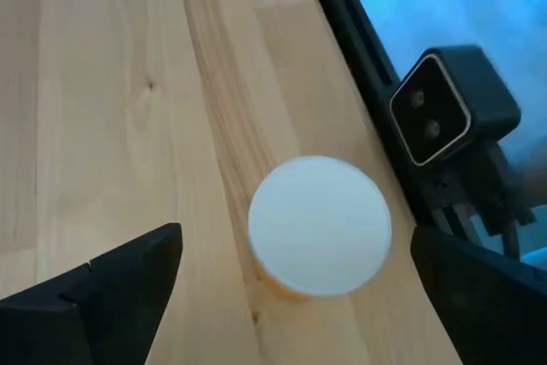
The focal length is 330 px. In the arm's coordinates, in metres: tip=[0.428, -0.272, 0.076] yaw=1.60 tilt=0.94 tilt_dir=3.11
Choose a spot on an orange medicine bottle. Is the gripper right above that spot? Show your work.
Orange medicine bottle: pixel (321, 244)
Spot straight below the gripper: (297, 241)
Offset right in the picture ≈ 0.008 m
Offset up in the picture ≈ -0.002 m
Picture right, in the arm's axes = (cos(yaw), sin(yaw)) = (cos(1.60), sin(1.60)) = (-0.029, 1.000)
Picture up, in the arm's axes = (-sin(yaw), cos(yaw)) = (-1.000, -0.029)
Move = offset right × picture right + offset up × picture up = 0.008 × (-0.029, 1.000) + (-0.002) × (-1.000, -0.029) = (0.002, 0.008) m
Target = tip + move = (0.428, -0.272) + (0.002, 0.008) = (0.430, -0.264) m
Length of the move = √(0.002² + 0.008²) = 0.008 m
Lined up (within 0.02 m)? 0.008 < 0.02, so yes
